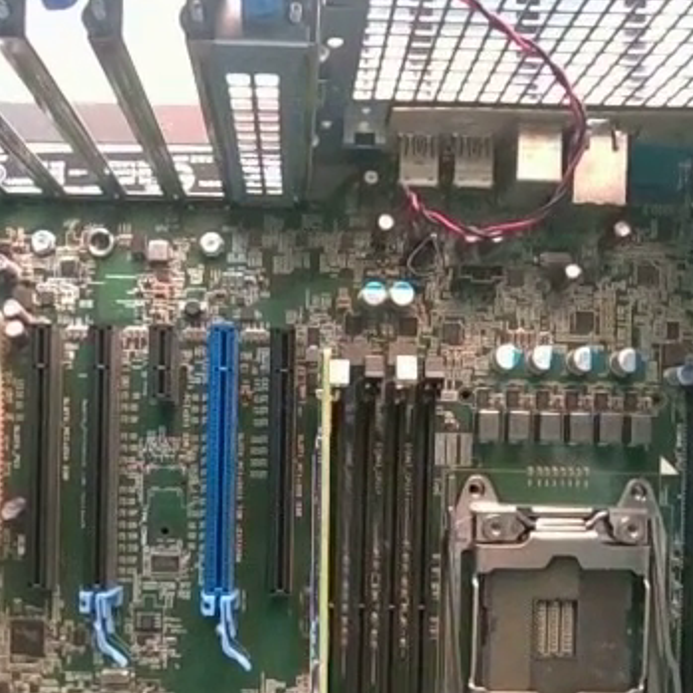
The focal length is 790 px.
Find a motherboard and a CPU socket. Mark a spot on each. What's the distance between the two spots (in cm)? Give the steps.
Motherboard: at (415, 535), depth ≈ 26.9 cm
CPU socket: at (556, 646), depth ≈ 26.9 cm
Gap across the image ≈ 6.2 cm
Depth gap = 26.9 - 26.9 = 0.0 cm
Distance = √(gap across the image² + depth gap²) = √(6.2² + 0.0²) = 6.2 cm
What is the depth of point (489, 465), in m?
0.27
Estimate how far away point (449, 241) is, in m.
0.27
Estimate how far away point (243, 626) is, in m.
0.27
